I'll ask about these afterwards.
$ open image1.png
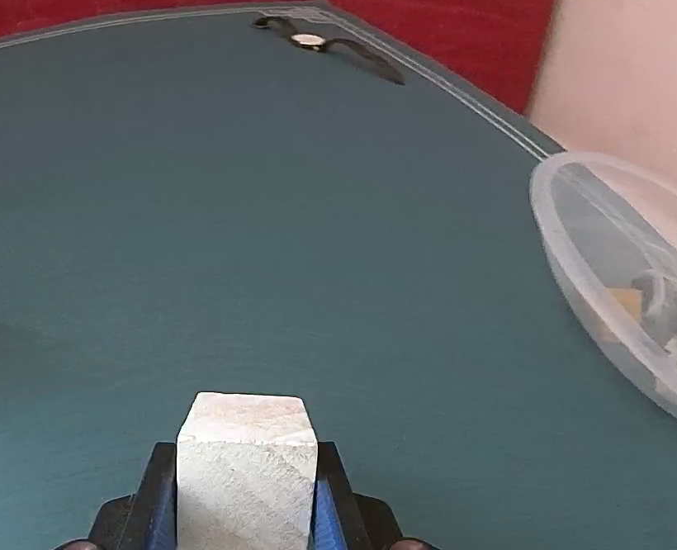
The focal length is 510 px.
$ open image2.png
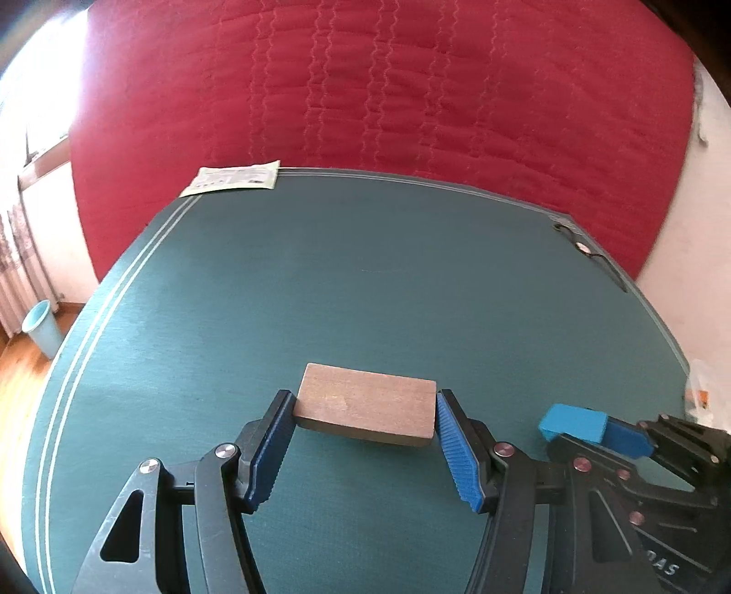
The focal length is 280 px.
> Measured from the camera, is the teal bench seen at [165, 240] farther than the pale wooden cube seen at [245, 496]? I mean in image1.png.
yep
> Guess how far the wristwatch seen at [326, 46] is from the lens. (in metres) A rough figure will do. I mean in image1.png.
0.45 metres
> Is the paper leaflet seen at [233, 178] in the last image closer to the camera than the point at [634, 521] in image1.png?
nope
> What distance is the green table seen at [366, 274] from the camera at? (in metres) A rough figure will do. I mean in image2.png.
0.23 metres
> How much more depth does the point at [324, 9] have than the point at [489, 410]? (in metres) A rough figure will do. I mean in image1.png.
0.39 metres
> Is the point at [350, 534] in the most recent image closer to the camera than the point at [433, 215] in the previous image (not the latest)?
yep
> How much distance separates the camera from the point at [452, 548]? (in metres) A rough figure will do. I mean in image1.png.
0.15 metres
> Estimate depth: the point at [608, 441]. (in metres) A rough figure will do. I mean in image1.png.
0.19 metres
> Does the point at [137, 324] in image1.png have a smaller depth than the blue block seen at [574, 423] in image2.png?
nope
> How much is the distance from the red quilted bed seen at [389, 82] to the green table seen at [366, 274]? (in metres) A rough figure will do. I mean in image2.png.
0.37 metres
